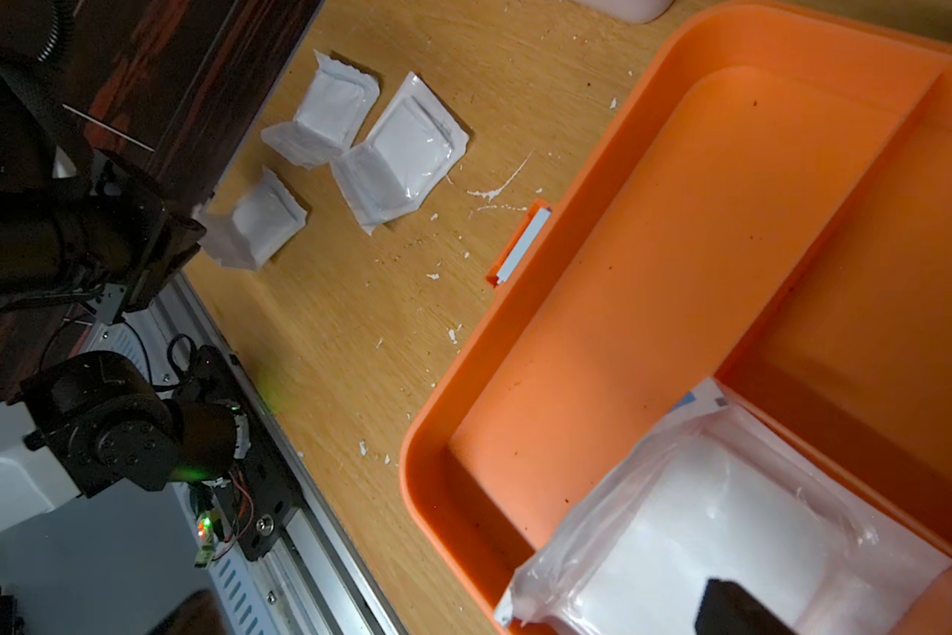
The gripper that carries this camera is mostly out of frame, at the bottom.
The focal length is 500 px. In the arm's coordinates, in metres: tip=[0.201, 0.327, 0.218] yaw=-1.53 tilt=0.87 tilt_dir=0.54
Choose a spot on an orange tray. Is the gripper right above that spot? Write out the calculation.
Orange tray: pixel (853, 222)
Where the gripper would land: (581, 558)
Offset right in the picture ~ 0.090 m
Offset up in the picture ~ 0.100 m
Picture right, in the arm's axes = (cos(yaw), sin(yaw)) = (cos(-1.53), sin(-1.53)) = (0.041, -0.999)
Picture up, in the arm's axes = (-sin(yaw), cos(yaw)) = (0.999, 0.041)
Move = offset right * picture right + offset up * picture up = 0.090 * (0.041, -0.999) + 0.100 * (0.999, 0.041) = (0.104, -0.086) m
Target = tip + move = (0.201, 0.327) + (0.104, -0.086) = (0.305, 0.241) m
Distance to move = sqrt(0.104**2 + (-0.086)**2) = 0.135 m
Lined up (within 0.02 m)? 0.135 >= 0.02, so no
